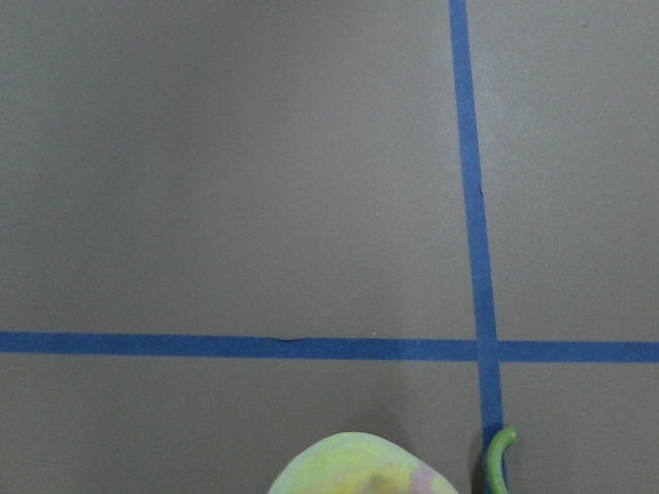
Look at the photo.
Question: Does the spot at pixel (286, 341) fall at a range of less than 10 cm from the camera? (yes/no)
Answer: no

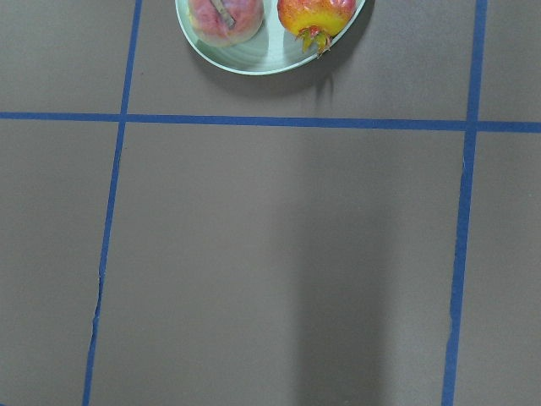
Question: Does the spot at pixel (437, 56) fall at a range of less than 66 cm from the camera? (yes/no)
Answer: yes

